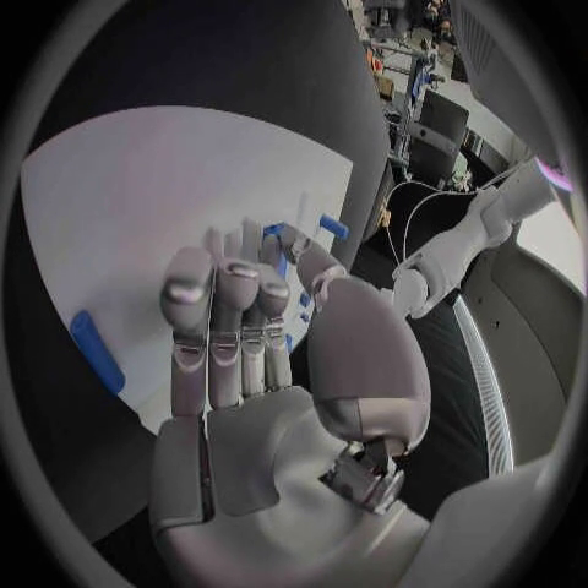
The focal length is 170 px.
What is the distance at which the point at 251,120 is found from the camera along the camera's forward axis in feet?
0.306

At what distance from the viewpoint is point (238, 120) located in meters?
0.086

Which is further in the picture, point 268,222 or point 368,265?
point 368,265

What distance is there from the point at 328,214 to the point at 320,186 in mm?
65

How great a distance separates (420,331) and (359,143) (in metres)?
1.836

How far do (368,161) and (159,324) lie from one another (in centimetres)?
46.7

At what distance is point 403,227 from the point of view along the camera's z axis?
2314 mm

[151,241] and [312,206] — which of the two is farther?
[312,206]

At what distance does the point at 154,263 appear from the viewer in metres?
0.085

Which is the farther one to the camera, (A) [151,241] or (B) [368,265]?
(B) [368,265]

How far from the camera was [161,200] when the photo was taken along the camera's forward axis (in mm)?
73

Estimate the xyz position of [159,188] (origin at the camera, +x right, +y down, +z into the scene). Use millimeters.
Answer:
(-73, -48, 69)

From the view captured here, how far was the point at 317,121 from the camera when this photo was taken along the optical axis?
0.147 m

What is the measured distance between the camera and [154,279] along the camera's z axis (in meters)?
0.089

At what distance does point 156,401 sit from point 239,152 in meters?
0.197

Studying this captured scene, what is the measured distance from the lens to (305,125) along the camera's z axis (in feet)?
0.447

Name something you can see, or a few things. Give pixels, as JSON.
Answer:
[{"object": "blue peg", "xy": [96, 349]}, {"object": "white board", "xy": [135, 221]}]

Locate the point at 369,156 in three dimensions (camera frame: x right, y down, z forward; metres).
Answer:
(0.197, -0.272, 0.326)
